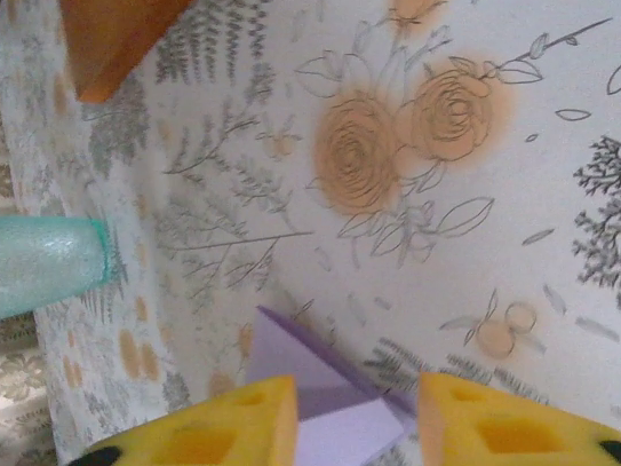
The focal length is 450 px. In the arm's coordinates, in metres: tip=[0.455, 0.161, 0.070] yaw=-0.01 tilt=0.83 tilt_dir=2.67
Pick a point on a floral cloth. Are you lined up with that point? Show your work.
Floral cloth: pixel (442, 157)
Spot straight below the gripper: (486, 329)
Gap right in the image ≈ -0.015 m
Gap up in the image ≈ 0.052 m
Image right, in the arm's axes = (cos(yaw), sin(yaw)) = (cos(-0.01), sin(-0.01)) = (1.000, -0.010)
Image up, in the arm's axes = (-sin(yaw), cos(yaw)) = (0.010, 1.000)
Move = gap right × image right + gap up × image up = -0.015 × (1.000, -0.010) + 0.052 × (0.010, 1.000) = (-0.014, 0.052) m
Target = tip + move = (0.455, 0.161) + (-0.014, 0.052) = (0.441, 0.213) m
Distance to move = √((-0.014)² + 0.052²) = 0.054 m
Lined up (within 0.02 m)? 0.054 ≥ 0.02, so no
